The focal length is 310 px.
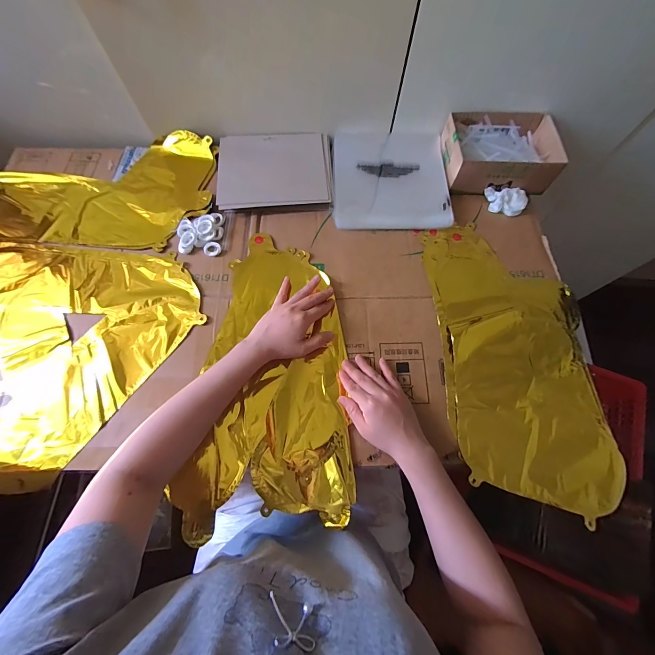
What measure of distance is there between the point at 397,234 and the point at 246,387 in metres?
0.356

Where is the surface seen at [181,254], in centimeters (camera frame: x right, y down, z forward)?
(-24.0, -12.1, 50.9)

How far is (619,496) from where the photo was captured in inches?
16.21

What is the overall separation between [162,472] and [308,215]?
0.442m

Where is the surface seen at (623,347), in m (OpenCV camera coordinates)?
(1.143, 0.075, 1.192)

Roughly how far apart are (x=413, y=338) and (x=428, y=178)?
312mm

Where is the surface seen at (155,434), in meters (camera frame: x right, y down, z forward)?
(-0.194, 0.121, 0.348)

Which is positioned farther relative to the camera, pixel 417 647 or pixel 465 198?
pixel 465 198

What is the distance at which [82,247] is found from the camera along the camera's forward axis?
0.513 meters

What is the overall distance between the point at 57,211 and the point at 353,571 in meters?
0.719

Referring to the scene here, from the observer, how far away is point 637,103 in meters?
0.555

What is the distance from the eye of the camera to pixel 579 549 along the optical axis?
2.215 feet

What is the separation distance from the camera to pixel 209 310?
1.566ft

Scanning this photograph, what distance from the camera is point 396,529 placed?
0.541m

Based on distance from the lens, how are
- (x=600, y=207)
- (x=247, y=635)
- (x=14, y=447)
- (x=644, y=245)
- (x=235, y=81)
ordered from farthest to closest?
(x=600, y=207), (x=644, y=245), (x=235, y=81), (x=14, y=447), (x=247, y=635)

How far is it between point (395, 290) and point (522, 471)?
0.307 m

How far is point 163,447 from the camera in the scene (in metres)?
0.351

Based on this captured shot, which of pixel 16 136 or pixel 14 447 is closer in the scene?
pixel 14 447

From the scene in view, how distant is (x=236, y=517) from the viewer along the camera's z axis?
511 mm

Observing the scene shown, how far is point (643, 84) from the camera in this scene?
53.5cm

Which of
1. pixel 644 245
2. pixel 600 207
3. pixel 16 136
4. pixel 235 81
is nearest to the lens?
pixel 235 81

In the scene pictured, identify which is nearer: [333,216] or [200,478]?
[200,478]

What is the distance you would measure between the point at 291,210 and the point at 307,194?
46 millimetres
